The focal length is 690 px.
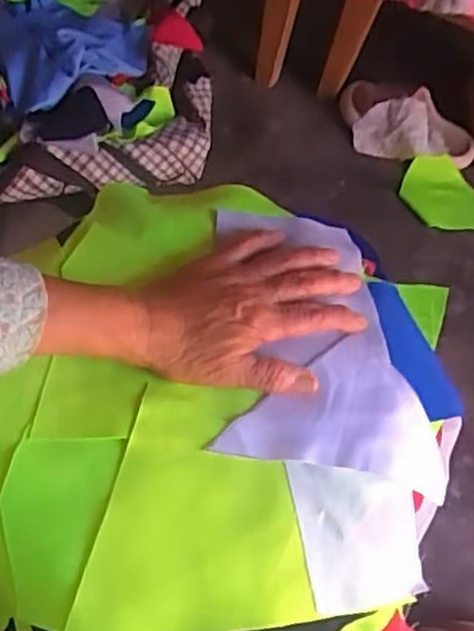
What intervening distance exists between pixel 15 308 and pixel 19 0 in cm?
90.8

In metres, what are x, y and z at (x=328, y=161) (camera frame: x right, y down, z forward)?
(0.140, -0.244, 1.150)

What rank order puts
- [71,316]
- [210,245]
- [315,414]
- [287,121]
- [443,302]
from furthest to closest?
[287,121] > [443,302] > [210,245] > [315,414] > [71,316]

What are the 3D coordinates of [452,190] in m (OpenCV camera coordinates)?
(0.326, -0.191, 1.141)

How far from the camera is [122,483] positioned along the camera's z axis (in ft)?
1.333

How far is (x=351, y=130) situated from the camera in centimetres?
113.6

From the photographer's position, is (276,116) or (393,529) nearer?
(393,529)

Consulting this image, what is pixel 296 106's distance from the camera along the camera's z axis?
1.161m

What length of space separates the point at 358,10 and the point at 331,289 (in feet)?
2.142

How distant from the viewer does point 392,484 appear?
435 millimetres

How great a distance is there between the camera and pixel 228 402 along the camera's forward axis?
443mm

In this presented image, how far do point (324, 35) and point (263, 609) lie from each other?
49.51 inches

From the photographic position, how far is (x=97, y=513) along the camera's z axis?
0.399m

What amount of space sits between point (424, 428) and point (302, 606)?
14.1 centimetres

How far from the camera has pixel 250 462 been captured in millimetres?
425

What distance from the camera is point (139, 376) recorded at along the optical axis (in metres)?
0.441

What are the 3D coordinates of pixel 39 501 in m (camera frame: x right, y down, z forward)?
(-0.118, 0.111, 0.396)

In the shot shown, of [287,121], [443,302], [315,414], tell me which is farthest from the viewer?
[287,121]

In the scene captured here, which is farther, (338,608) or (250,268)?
(250,268)

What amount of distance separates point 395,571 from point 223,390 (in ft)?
0.492

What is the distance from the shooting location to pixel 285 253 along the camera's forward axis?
496mm

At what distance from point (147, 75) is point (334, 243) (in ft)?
2.211

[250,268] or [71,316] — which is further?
[250,268]
